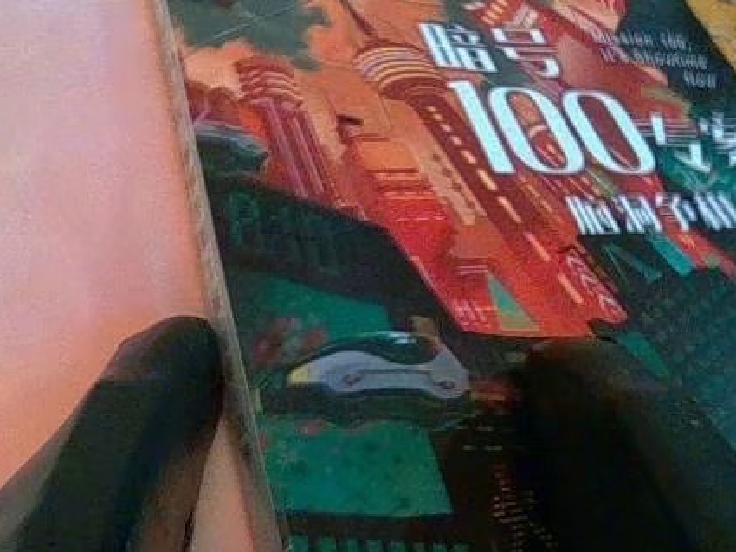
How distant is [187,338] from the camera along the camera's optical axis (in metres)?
0.10

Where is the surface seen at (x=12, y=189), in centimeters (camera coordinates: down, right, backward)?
(-1.6, -6.4, -12.1)

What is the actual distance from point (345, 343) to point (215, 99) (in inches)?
1.95

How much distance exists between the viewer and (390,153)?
0.13m

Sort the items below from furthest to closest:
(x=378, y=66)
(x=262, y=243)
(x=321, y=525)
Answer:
(x=378, y=66)
(x=262, y=243)
(x=321, y=525)

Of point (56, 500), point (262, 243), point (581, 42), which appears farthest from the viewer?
point (581, 42)

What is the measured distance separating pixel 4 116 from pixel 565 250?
4.28 inches

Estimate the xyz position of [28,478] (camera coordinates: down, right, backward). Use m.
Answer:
(0.020, -0.034, -0.067)

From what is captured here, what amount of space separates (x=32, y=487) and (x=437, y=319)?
64 mm

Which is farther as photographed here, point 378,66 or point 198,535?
point 378,66

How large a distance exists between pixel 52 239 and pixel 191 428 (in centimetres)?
5.2

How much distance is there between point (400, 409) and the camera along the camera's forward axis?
98 millimetres

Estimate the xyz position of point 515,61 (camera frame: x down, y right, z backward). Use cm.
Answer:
(-4.7, 3.2, -15.7)

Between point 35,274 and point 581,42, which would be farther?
point 581,42

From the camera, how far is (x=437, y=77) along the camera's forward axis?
144 mm

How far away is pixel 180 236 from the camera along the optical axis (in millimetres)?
125

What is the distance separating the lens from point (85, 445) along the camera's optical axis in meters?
0.07

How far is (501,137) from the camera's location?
0.466ft

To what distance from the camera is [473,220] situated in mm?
126

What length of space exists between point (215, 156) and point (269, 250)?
0.061 ft

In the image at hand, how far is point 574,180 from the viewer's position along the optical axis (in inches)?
5.57

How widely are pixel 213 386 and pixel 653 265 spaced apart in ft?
0.28

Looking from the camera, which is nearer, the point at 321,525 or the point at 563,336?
the point at 321,525
